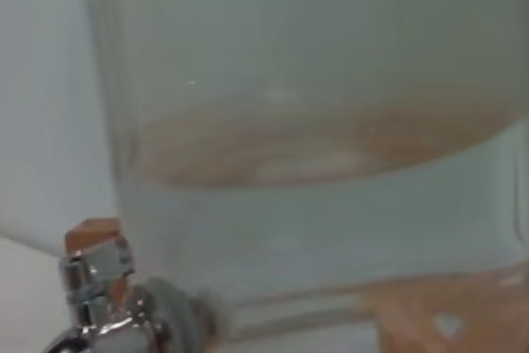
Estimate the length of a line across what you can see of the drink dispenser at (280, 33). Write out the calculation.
Physical span ≈ 14.0 cm
Opposite edges: (96, 33), (517, 33)
Span in the image = 517 - 96 = 421 px
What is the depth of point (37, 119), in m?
0.787
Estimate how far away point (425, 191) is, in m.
0.337
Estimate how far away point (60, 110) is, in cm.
76.1
